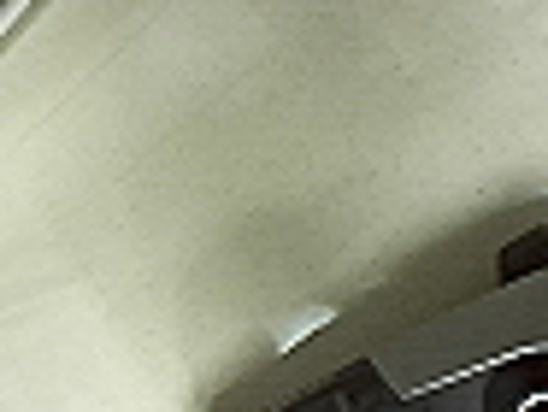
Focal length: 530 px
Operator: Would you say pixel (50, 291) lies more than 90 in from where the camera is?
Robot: No
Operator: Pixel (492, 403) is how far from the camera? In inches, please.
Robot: Around 14.4 in
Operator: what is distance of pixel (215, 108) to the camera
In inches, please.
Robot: Around 30.5 in
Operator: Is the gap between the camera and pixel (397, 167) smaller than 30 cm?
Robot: No
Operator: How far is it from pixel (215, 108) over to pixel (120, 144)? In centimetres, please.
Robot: Around 19.0 cm
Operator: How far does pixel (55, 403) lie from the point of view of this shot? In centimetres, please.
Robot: Around 108.7 cm
